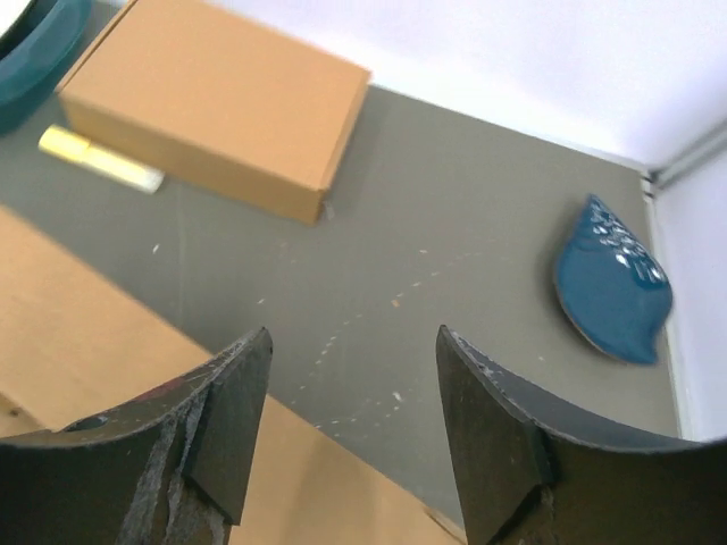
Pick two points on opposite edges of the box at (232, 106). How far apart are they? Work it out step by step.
Physical size ≈ 26.4 cm
Edge pixels: (89, 47), (342, 152)
Size in the image = √((342 - 89)² + (152 - 47)²) = 274 px
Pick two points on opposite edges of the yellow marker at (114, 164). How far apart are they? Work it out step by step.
Physical size ≈ 11.9 cm
Edge pixels: (42, 135), (160, 183)
Size in the image = √((160 - 42)² + (183 - 135)²) = 127 px
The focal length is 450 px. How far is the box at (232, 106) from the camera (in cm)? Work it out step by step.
Depth = focal length × physical size / size in the image = 450 × 26.4 / 274 = 43.4 cm
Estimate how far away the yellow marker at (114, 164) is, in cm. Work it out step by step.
Depth = focal length × physical size / size in the image = 450 × 11.9 / 127 = 42.2 cm
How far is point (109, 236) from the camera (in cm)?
42.2
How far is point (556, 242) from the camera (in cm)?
55.7
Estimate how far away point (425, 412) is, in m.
0.430
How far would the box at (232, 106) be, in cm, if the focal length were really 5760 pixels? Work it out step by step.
Depth = focal length × physical size / size in the image = 5760 × 26.4 / 274 = 555.0 cm
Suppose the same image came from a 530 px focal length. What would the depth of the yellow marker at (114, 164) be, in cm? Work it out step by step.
Depth = focal length × physical size / size in the image = 530 × 11.9 / 127 = 49.7 cm
